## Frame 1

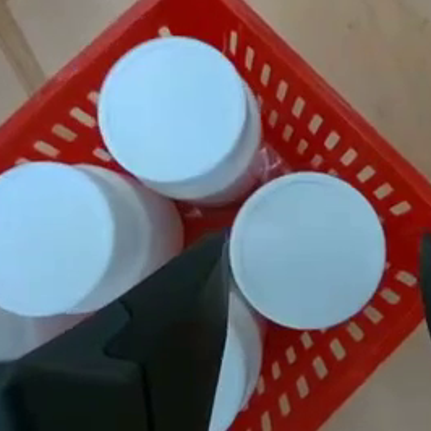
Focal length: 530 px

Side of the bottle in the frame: right.
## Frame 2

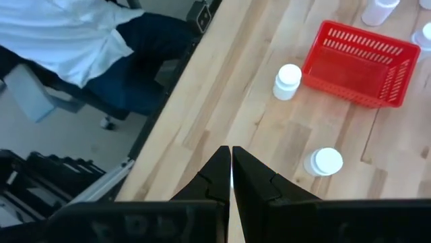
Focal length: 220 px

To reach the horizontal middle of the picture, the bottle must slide left.
